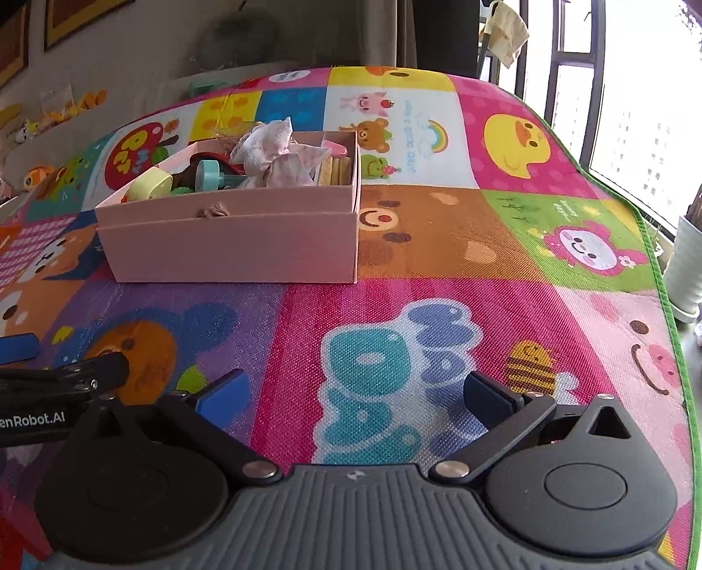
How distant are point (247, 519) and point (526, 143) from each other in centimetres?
52.1

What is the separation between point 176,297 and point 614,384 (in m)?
0.290

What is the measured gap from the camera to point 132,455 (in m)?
0.052

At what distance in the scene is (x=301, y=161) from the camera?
0.191 metres

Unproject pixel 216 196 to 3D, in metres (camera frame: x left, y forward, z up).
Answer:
(0.082, 0.174, 0.059)

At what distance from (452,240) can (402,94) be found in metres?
0.288

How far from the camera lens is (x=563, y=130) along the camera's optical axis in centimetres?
215.8

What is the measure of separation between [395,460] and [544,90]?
3453 mm

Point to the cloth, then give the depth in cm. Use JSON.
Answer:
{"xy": [277, 154], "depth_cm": 20.3}

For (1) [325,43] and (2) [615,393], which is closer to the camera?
(2) [615,393]

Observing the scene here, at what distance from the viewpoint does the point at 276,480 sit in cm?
5.5

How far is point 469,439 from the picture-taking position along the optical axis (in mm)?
129

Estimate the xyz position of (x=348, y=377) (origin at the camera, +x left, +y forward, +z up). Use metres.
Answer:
(0.004, 0.157, -0.039)

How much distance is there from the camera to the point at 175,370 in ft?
0.510

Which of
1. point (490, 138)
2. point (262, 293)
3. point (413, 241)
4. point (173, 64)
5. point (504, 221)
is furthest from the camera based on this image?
point (173, 64)

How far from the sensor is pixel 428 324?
0.186 meters

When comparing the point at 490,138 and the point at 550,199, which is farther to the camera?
the point at 490,138

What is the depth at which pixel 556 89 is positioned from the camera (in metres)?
2.085

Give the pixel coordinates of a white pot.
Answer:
(687, 268)
